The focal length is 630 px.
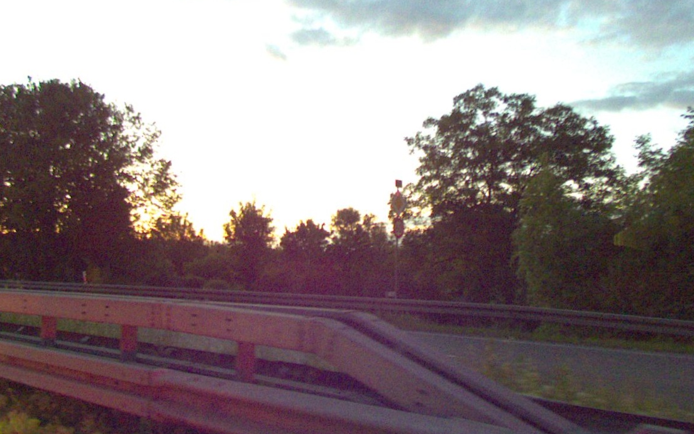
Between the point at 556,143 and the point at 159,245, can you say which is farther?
the point at 159,245

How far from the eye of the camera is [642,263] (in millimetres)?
17154

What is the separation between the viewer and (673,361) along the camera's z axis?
1162 cm

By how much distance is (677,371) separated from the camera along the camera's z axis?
1019cm

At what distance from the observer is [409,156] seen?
35253 mm

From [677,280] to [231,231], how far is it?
29267 mm

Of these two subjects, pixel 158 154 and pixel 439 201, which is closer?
pixel 439 201

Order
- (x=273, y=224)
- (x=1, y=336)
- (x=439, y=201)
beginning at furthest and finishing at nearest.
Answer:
(x=273, y=224) > (x=439, y=201) > (x=1, y=336)

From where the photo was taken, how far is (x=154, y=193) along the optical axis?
110ft

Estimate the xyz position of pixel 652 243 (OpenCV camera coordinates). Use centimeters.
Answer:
(797, 71, 1728)

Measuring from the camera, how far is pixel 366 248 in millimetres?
35972

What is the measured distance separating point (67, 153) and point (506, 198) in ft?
73.3

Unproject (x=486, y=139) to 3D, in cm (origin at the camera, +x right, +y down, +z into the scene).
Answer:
(717, -387, 3354)

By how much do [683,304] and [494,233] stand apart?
1577 centimetres

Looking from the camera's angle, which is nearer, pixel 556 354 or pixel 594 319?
pixel 556 354

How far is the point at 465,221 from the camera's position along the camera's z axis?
104 ft

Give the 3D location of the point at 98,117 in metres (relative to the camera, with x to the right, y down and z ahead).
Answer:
(-13.94, -5.38, 34.25)

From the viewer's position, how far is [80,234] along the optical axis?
31.5 metres

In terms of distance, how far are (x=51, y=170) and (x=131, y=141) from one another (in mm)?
4922

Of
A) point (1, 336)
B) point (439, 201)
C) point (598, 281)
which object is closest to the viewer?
point (1, 336)

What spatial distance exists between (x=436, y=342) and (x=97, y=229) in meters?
22.9

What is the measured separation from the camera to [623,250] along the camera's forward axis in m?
18.0

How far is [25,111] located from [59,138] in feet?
14.8
